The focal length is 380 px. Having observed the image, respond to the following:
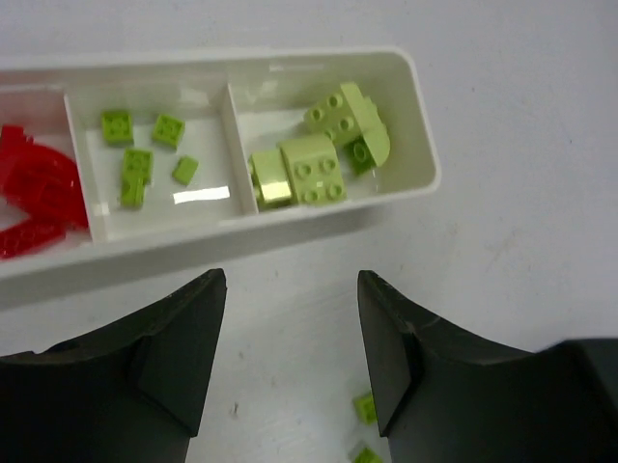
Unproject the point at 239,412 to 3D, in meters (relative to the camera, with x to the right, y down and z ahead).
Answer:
(-0.046, 0.114, 0.243)

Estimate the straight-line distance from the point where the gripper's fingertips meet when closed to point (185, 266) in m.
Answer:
0.120

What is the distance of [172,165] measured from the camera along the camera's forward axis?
9.56 inches

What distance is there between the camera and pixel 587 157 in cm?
38.1

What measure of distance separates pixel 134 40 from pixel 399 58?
17.6 cm

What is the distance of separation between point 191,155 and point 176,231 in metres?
0.083

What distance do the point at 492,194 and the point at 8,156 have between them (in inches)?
13.73

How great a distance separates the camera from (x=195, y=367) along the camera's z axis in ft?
0.358

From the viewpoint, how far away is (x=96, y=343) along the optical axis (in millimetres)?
76

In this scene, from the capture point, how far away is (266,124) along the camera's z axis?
0.269 meters

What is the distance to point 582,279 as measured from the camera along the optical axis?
1.173ft

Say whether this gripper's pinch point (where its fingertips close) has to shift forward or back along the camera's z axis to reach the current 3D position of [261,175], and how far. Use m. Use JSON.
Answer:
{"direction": "forward", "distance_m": 0.078}

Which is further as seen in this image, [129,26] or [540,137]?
[540,137]

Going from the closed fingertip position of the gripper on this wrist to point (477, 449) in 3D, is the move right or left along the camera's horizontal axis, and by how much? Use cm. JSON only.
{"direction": "right", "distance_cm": 3.0}

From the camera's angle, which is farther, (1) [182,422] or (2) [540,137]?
(2) [540,137]

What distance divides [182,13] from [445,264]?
272 mm

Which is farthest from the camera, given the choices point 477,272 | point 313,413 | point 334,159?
point 477,272

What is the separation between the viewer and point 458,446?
6.1 centimetres

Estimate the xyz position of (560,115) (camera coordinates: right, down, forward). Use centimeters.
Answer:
(25.0, -12.2, 37.5)

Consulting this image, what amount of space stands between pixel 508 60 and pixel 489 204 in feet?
0.487

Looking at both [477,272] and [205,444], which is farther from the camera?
[477,272]

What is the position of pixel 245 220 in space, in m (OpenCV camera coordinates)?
(-0.034, -0.009, 0.195)

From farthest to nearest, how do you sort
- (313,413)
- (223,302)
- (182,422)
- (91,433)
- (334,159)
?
(313,413)
(334,159)
(223,302)
(182,422)
(91,433)

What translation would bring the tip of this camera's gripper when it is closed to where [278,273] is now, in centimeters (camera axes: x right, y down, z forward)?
(-1.7, 0.9, 11.3)

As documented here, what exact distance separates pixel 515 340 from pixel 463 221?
11.2 cm

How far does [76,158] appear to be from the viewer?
192 millimetres

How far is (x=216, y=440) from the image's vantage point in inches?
9.32
